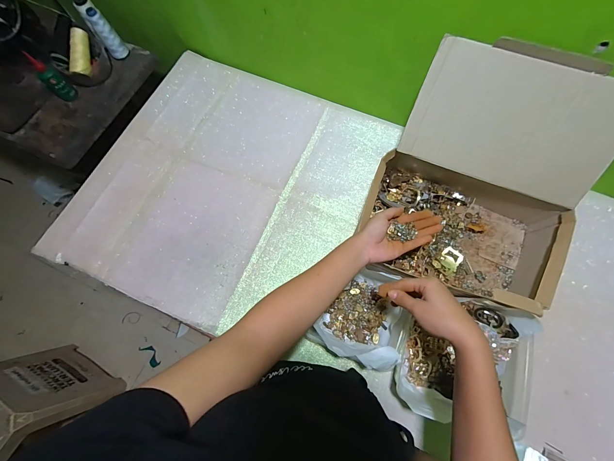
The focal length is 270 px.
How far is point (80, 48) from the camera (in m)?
0.666
